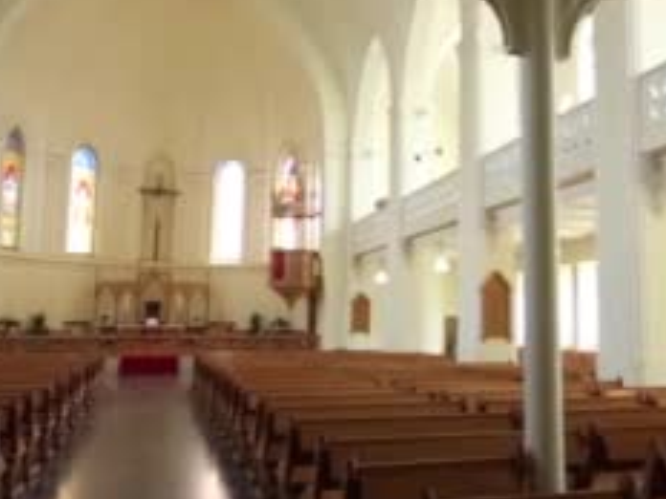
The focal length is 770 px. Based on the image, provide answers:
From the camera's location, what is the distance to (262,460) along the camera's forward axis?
5570 millimetres

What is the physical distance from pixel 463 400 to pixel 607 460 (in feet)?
5.35

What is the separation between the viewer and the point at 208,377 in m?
12.0

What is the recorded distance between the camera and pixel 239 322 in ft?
80.2

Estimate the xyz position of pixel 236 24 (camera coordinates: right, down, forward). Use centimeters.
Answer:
(-280, -691, 2413)

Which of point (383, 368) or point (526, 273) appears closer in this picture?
point (526, 273)

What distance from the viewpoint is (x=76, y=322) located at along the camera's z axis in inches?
909

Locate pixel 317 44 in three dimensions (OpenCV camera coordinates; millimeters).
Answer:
(-300, -5149, 19475)

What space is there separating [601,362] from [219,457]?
4261mm

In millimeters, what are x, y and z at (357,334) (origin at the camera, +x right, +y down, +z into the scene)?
(667, 2002, 18388)

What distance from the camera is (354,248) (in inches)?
740

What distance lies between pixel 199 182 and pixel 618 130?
61.1 ft

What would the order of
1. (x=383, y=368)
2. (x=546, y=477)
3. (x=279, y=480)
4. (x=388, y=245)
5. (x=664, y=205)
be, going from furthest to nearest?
(x=388, y=245)
(x=383, y=368)
(x=664, y=205)
(x=279, y=480)
(x=546, y=477)

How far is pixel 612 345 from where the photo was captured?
26.9 feet

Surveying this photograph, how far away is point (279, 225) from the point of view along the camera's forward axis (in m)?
24.2

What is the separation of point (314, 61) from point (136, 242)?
8825 mm

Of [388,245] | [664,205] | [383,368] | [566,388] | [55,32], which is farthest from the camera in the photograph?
[55,32]

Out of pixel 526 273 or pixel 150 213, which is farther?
pixel 150 213

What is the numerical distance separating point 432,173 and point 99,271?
12010 millimetres

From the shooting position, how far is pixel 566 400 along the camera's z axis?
5.46 m

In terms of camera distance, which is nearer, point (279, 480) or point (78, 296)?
point (279, 480)

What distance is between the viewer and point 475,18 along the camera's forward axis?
11.6 metres

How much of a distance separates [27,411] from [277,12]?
50.4ft
